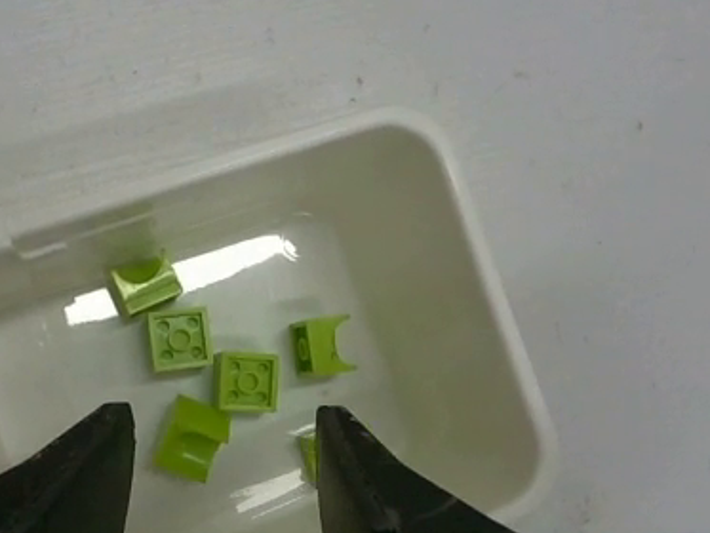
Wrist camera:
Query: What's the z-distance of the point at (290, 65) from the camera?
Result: approximately 23.4 cm
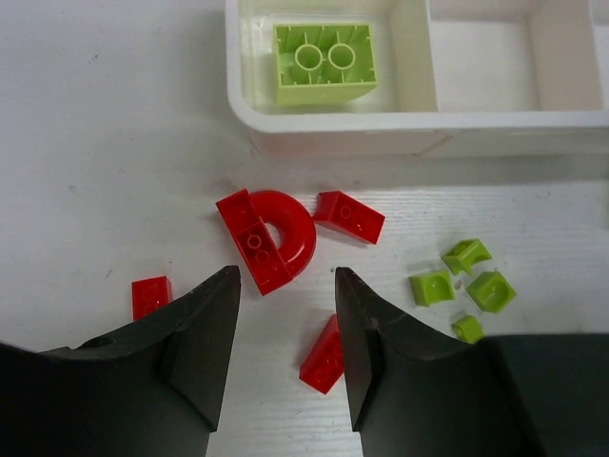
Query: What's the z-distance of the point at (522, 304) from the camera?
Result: approximately 20.8 cm
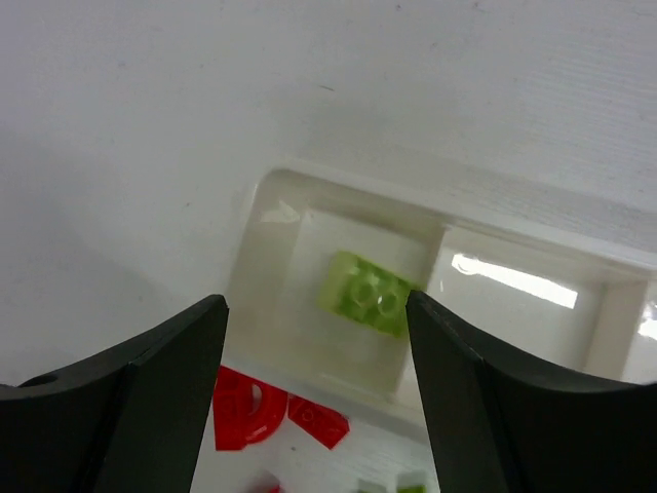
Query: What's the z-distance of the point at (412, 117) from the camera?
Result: approximately 23.6 cm
